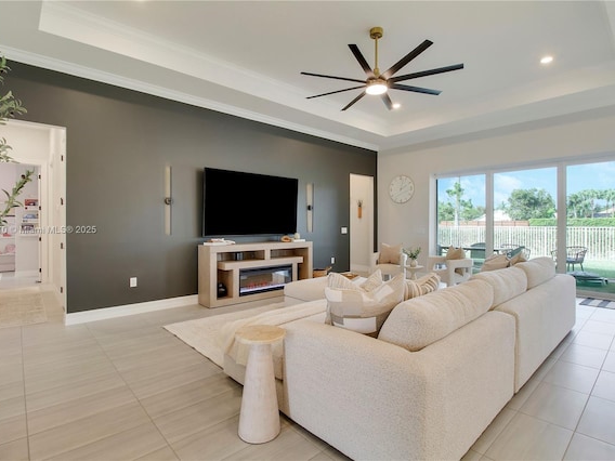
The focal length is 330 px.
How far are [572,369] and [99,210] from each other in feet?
16.1

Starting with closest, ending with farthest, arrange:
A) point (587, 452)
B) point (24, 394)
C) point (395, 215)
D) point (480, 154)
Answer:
point (587, 452) → point (24, 394) → point (480, 154) → point (395, 215)

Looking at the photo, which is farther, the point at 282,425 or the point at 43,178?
the point at 43,178

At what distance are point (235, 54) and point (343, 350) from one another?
3725 mm

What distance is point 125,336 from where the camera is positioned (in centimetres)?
336

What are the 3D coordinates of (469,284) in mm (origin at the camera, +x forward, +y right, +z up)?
(2102, 1012, -336)

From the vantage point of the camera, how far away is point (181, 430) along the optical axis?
187cm

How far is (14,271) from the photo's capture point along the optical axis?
24.7 feet

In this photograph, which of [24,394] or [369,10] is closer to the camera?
[24,394]

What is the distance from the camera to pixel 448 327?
164 centimetres

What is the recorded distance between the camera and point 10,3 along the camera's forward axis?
8.81 feet

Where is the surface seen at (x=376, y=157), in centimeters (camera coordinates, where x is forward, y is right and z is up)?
(763, 156, 167)

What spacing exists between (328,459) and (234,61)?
13.8 feet

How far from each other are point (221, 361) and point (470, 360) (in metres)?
1.92

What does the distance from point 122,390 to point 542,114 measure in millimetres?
6385

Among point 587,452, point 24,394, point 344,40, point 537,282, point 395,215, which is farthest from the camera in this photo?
point 395,215

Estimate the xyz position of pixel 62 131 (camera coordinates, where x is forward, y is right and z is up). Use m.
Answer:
(4.00, -2.96, 1.19)

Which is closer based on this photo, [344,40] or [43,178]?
[344,40]

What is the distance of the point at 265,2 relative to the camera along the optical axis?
3.01 m

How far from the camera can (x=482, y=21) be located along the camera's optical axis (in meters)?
3.32

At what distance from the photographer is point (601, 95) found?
452cm

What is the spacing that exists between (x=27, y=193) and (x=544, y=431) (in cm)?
976

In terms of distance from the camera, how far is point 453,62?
13.7 feet
